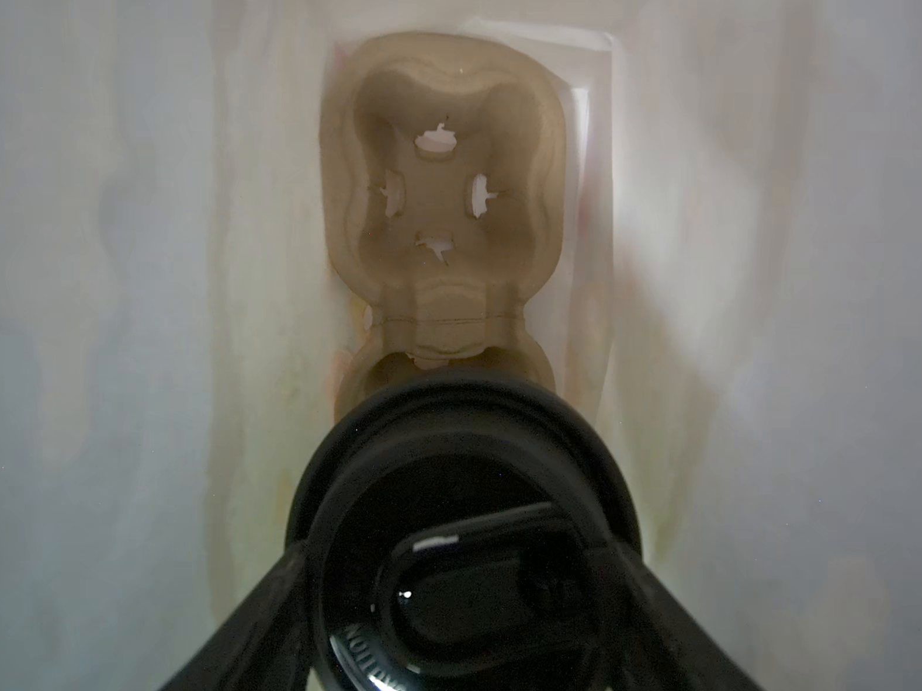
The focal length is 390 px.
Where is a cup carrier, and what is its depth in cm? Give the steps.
Position in the image: (444, 182)
Opposite edges: (325, 226), (564, 215)
Size in pixels = √((564 - 325)² + (226 - 215)²) = 239 px
True size ≈ 9.6 cm
Depth = focal length × true size / size in pixels = 390 × 9.6 / 239 = 15.7 cm
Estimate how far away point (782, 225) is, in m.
0.201
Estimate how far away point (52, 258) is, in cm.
16.8
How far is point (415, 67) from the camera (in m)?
0.138
